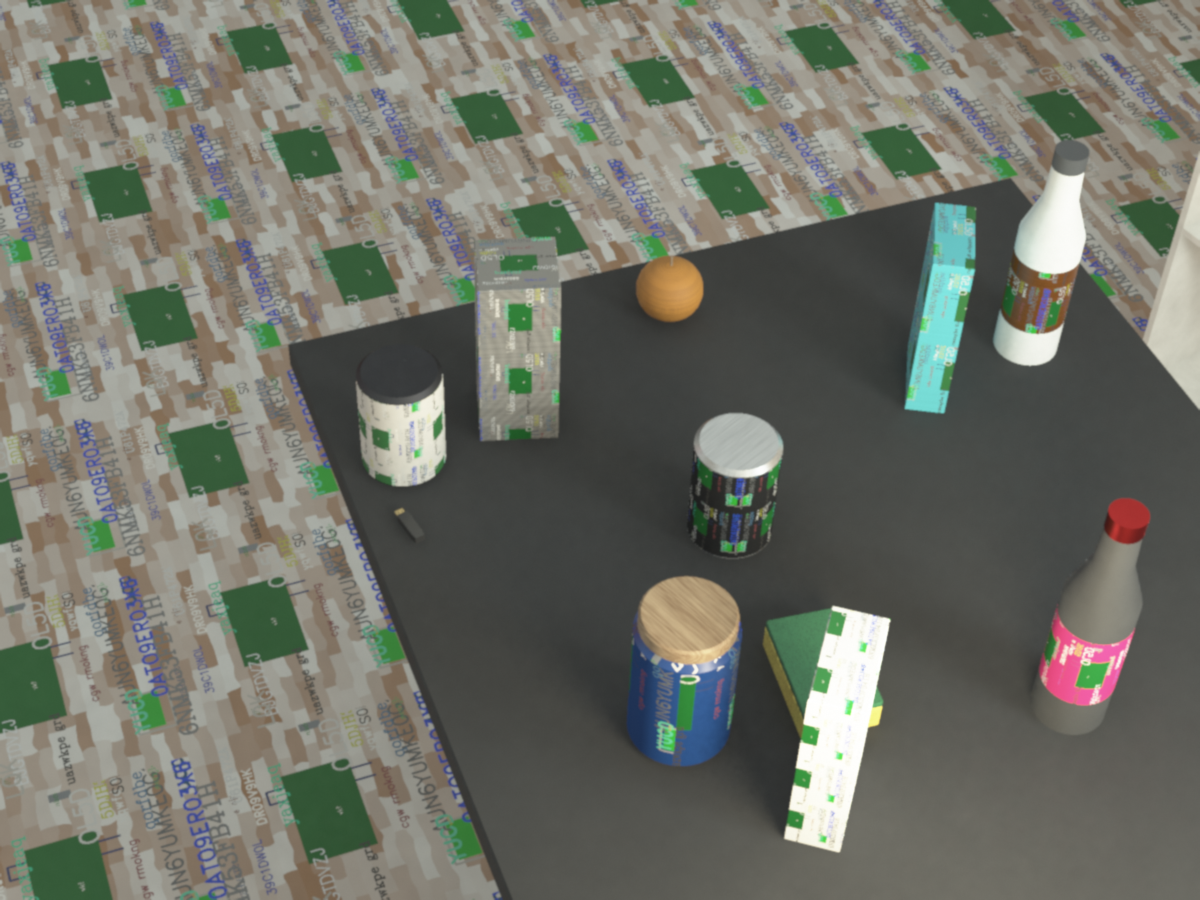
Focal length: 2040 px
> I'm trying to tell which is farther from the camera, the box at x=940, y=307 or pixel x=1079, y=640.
The box at x=940, y=307.
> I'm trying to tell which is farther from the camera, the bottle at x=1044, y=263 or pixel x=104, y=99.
Pixel x=104, y=99.
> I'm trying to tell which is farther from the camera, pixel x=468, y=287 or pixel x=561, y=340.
Pixel x=468, y=287.
